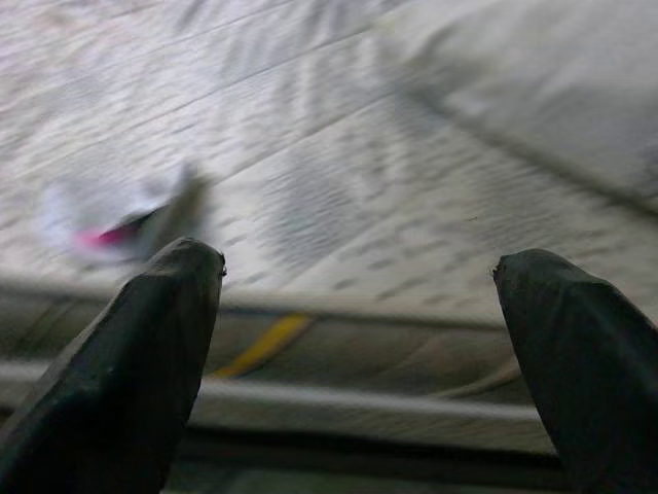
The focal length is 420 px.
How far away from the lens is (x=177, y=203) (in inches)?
11.65

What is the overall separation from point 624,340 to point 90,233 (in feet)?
0.991

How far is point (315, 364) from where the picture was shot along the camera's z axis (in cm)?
24.6

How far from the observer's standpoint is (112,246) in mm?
271

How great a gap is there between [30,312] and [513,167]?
33.6 centimetres

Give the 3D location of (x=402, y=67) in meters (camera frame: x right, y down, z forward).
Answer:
(0.069, -0.165, 0.391)

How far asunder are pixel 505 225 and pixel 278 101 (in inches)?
8.50

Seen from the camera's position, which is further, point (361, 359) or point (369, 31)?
point (369, 31)

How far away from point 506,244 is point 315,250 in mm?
122

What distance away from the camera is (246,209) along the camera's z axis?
0.292 metres

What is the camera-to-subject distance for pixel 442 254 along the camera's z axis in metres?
0.265

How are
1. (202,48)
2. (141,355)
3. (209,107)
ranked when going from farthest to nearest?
(202,48) > (209,107) > (141,355)

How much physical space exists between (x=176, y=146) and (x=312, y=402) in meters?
0.223

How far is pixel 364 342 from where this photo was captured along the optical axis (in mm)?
239

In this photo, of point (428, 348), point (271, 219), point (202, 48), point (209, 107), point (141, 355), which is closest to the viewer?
point (141, 355)

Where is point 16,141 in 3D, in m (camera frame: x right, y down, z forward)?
(-0.262, -0.087, 0.353)

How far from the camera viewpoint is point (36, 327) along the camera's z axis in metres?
0.257

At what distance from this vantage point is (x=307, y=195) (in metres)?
0.298

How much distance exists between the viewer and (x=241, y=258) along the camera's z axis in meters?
0.268

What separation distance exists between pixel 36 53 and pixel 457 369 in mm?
510

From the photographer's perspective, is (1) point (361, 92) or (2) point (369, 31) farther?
(2) point (369, 31)

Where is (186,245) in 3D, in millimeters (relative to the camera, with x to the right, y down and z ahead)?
(-32, 0, 95)

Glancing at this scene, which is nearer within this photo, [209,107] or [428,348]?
[428,348]
